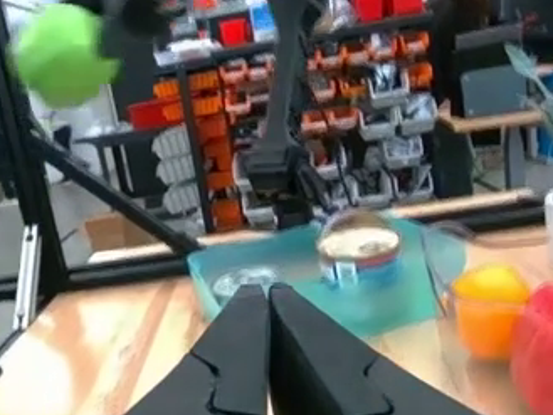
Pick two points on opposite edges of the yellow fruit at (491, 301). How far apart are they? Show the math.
Real size: about 7.2 cm
Endpoints: (491, 264), (491, 358)
Size in the image = 358 - 264 = 94 px
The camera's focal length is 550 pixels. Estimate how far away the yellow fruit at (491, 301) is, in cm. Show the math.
Distance from the camera = focal length * real size / size in the image = 550 * 7.2 / 94 = 42.1 cm
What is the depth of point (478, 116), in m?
2.10
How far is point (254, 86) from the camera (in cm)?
235.7
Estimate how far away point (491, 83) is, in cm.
205.5
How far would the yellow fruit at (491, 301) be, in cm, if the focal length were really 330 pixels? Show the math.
Distance from the camera = focal length * real size / size in the image = 330 * 7.2 / 94 = 25.3 cm
